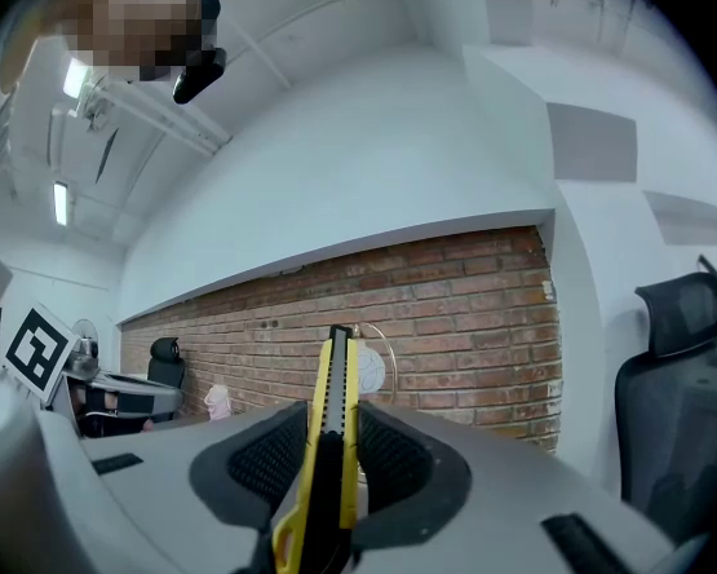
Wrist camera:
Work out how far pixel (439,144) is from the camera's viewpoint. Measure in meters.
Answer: The depth is 0.599 m.
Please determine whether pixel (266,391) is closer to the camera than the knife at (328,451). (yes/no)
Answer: no
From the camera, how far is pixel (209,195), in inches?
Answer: I'd say 43.2 in.
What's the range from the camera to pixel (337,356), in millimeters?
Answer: Depth: 128 mm.
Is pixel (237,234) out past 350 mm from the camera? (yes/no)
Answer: yes
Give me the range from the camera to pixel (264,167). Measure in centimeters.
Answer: Maybe 91.1 cm.
